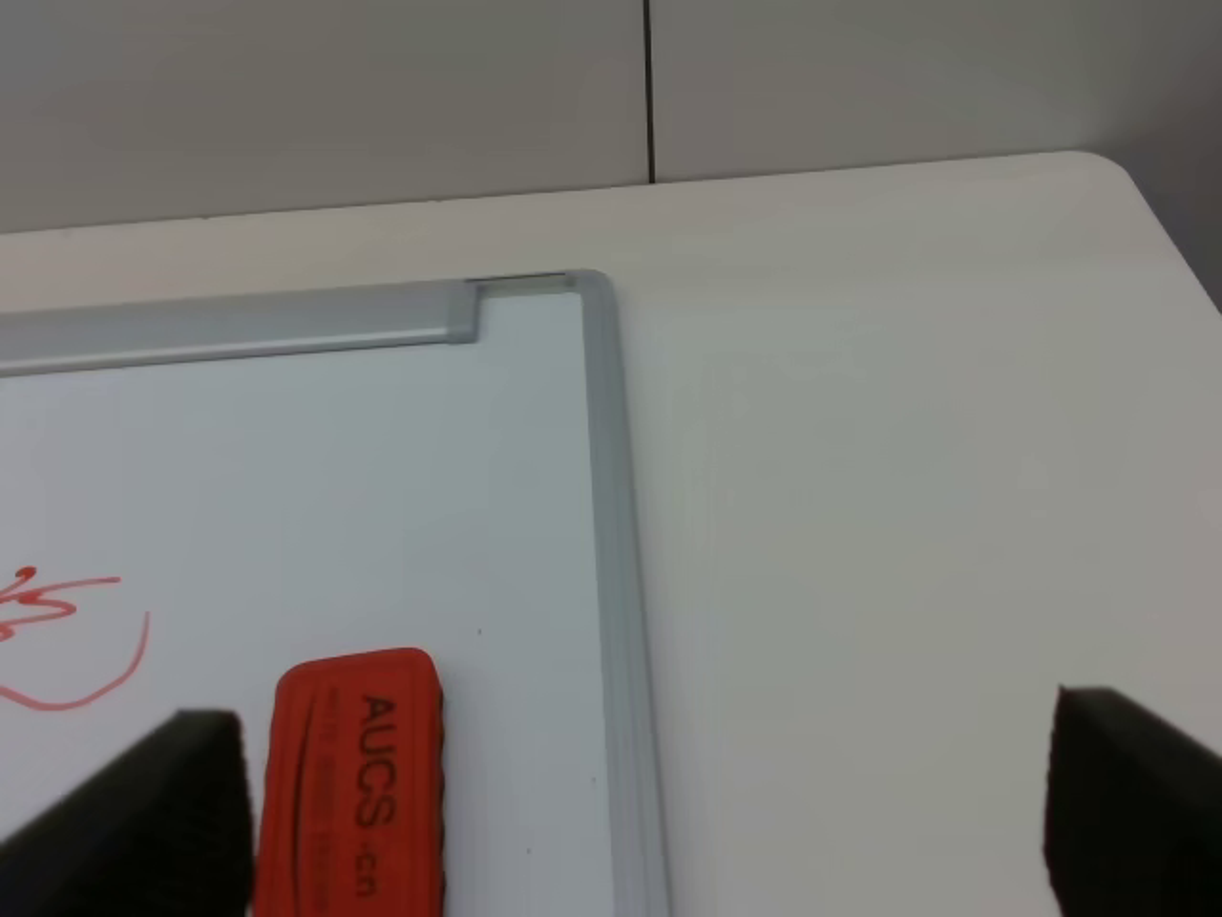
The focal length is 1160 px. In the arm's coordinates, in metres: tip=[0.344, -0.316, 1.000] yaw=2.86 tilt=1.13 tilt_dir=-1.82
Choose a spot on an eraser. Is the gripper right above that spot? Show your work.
Eraser: at (358, 784)
Where the gripper would land: below the picture
Offset right in the picture ≈ -0.096 m
Offset up in the picture ≈ 0.123 m
Picture right, in the arm's axes = (cos(yaw), sin(yaw)) = (cos(2.86), sin(2.86)) = (-0.961, 0.278)
Picture up, in the arm's axes = (-sin(yaw), cos(yaw)) = (-0.278, -0.961)
Move = offset right × picture right + offset up × picture up = -0.096 × (-0.961, 0.278) + 0.123 × (-0.278, -0.961) = (0.058, -0.145) m
New position = tip + move = (0.344, -0.316) + (0.058, -0.145) = (0.402, -0.461) m
Distance to move = √(0.058² + (-0.145)²) = 0.156 m
Lined up (within 0.02 m)? 0.156 ≥ 0.02, so no
